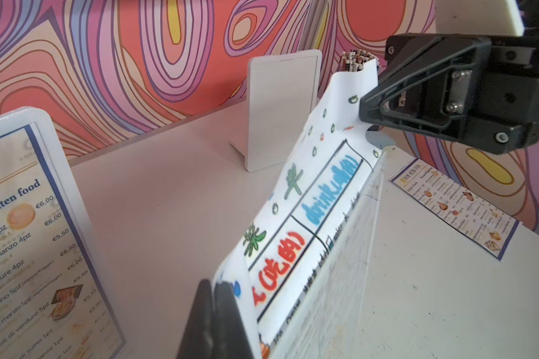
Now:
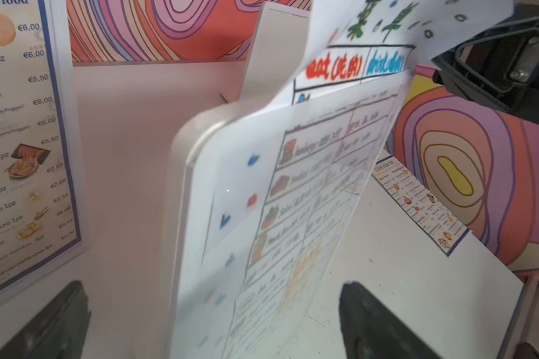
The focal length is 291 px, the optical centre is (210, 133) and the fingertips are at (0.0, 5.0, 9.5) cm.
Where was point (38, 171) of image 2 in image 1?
[76, 305]
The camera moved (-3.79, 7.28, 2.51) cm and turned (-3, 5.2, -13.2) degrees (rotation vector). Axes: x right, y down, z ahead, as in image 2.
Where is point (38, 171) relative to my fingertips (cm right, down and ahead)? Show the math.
In image 1: (76, 305)
Lens distortion: small, but non-square pixels can throw off triangulation
Depth by eye ~ 24.3 cm
Right of the camera ~ -14.5 cm
Down from the camera ~ 3.0 cm
Offset = (right, down, depth) - fingertips = (-14.5, 3.0, 24.3) - (0.0, 5.0, 9.5) = (-14.5, -2.0, 14.8) cm
Would closing now pinch that exact spot? no
